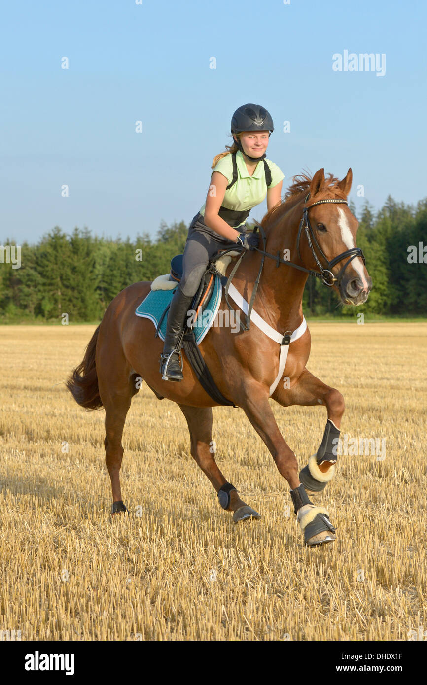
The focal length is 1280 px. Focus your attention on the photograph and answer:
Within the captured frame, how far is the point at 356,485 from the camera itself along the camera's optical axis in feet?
47.5

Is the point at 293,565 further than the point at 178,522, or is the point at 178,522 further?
the point at 178,522

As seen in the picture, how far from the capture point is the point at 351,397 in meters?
28.7

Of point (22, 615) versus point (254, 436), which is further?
point (254, 436)

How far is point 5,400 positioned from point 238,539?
18978mm

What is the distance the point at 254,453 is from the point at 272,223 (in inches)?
300

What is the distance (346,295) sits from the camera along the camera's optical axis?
8.53 metres

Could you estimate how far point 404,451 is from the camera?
17.5 metres

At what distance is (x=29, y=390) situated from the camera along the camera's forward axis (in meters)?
34.6

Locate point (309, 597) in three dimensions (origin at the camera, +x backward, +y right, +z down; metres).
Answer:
(-8.36, 0.63, 1.67)

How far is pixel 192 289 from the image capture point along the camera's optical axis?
10922mm

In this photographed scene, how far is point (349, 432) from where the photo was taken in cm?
2044

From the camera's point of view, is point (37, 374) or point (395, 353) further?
point (395, 353)

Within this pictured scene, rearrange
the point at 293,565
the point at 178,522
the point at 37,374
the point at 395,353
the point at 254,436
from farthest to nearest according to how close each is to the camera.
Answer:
the point at 395,353, the point at 37,374, the point at 254,436, the point at 178,522, the point at 293,565

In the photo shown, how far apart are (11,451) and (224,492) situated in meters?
7.42

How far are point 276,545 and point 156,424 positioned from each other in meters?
12.2

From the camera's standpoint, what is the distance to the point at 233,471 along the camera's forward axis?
15.9 m

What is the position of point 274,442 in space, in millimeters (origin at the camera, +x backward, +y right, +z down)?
(-9430, 449, 736)

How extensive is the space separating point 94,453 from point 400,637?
1141cm

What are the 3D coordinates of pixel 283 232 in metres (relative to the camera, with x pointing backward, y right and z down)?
(-10.15, 0.56, -0.87)

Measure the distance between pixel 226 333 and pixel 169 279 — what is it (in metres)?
2.44

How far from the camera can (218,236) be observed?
36.8 ft

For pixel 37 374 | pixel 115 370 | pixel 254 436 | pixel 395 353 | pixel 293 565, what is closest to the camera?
pixel 293 565
